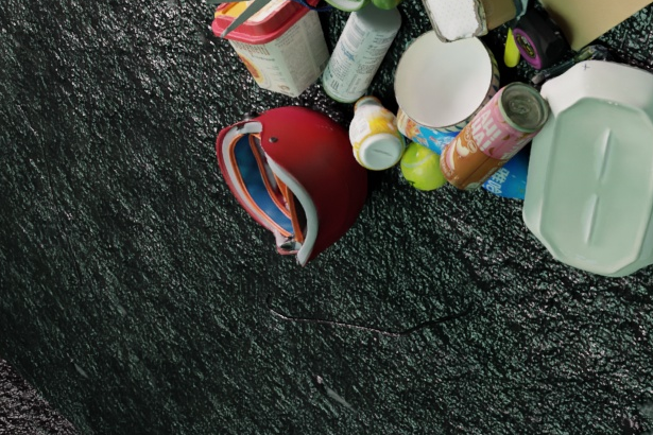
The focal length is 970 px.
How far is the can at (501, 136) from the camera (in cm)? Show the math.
Endpoints: (447, 181), (538, 91)
Actual span ≈ 13.3 cm
Span in pixels = sqrt((538 - 447)^2 + (181 - 91)^2) = 128 px
Depth = focal length * actual span / span in pixels = 970 * 13.3 / 128 = 100.8 cm
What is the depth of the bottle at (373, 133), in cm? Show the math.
Endpoints: (375, 97), (375, 171)
Actual span ≈ 9.0 cm
Span in pixels = 171 - 97 = 74 px
Depth = focal length * actual span / span in pixels = 970 * 9.0 / 74 = 118.0 cm
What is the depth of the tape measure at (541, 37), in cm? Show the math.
Endpoints: (528, 7), (561, 61)
Actual span ≈ 6.4 cm
Span in pixels = sqrt((561 - 528)^2 + (61 - 7)^2) = 63 px
Depth = focal length * actual span / span in pixels = 970 * 6.4 / 63 = 98.5 cm
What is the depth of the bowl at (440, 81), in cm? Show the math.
Endpoints: (393, 81), (498, 80)
Actual span ≈ 11.6 cm
Span in pixels = sqrt((498 - 393)^2 + (81 - 80)^2) = 105 px
Depth = focal length * actual span / span in pixels = 970 * 11.6 / 105 = 107.2 cm
